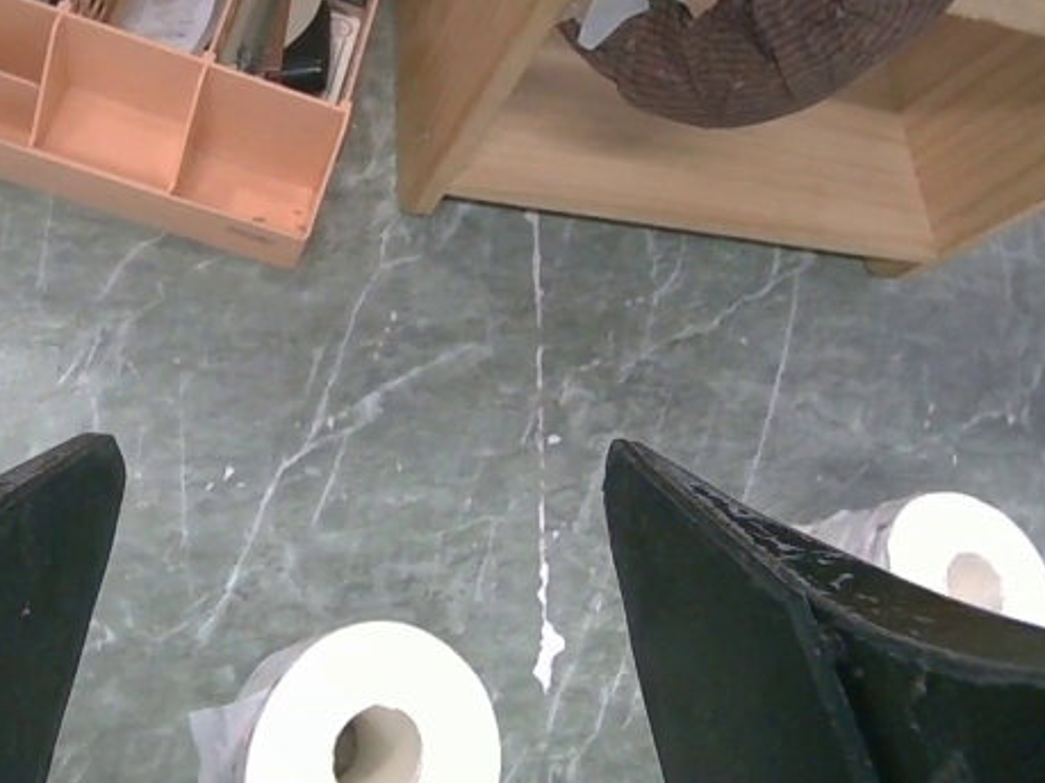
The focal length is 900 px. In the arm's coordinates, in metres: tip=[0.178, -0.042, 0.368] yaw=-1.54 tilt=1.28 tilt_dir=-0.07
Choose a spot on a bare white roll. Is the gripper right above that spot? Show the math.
Bare white roll: pixel (331, 738)
Going straight down, the gripper lands at: (198, 636)
Offset right in the picture ≈ 0.047 m
Offset up in the picture ≈ -0.047 m
Picture right, in the arm's axes = (cos(yaw), sin(yaw)) = (cos(-1.54), sin(-1.54)) = (0.031, -1.000)
Picture up, in the arm's axes = (-sin(yaw), cos(yaw)) = (1.000, 0.031)
Move = offset right × picture right + offset up × picture up = 0.047 × (0.031, -1.000) + (-0.047) × (1.000, 0.031) = (-0.046, -0.048) m
Goal = tip + move = (0.178, -0.042) + (-0.046, -0.048) = (0.132, -0.090) m
Length of the move = √((-0.046)² + (-0.048)²) = 0.066 m
Lined up (within 0.02 m)? 0.066 ≥ 0.02, so no
